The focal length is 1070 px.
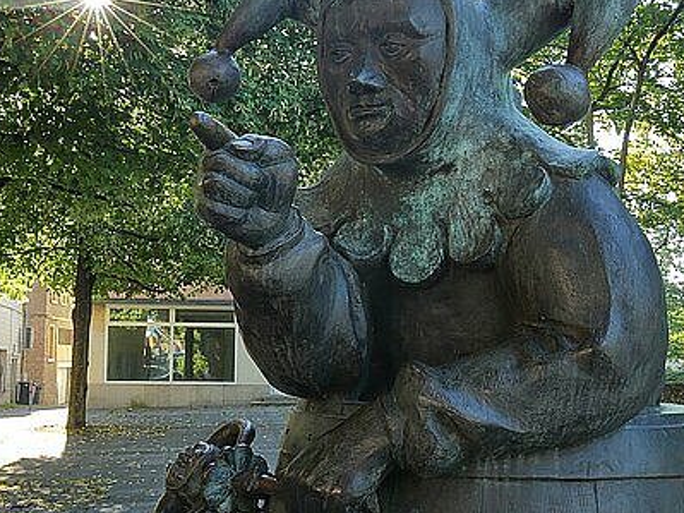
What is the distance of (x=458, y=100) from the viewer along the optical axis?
6.80 ft

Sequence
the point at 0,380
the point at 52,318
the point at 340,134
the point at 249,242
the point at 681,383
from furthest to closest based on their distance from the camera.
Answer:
the point at 52,318
the point at 0,380
the point at 681,383
the point at 340,134
the point at 249,242

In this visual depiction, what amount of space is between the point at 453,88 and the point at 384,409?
629 mm

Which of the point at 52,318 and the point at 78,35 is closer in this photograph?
the point at 78,35

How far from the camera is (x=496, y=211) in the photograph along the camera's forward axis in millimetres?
2025

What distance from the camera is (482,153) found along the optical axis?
6.78ft

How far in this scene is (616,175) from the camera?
2.11 m

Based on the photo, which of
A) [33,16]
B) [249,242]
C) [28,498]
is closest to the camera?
[249,242]

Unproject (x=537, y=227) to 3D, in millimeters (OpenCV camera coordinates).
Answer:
(360, -54, 1966)

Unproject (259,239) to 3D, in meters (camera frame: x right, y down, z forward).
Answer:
(-0.14, -0.03, 1.82)

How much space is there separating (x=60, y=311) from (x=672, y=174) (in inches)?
1637

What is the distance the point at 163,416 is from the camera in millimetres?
28485

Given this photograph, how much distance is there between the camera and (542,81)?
202 centimetres

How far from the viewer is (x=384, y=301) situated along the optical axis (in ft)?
7.22

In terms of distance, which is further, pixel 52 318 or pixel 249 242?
pixel 52 318

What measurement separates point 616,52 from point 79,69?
1074 cm

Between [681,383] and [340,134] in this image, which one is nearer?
[340,134]

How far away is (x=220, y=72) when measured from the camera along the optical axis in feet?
7.10

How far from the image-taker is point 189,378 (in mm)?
33852

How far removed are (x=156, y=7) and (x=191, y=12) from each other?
50 cm

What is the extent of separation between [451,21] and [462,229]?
1.32 ft

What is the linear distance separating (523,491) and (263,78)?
1024 centimetres

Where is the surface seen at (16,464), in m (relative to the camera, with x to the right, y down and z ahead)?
(-4.93, 3.14, 16.33)
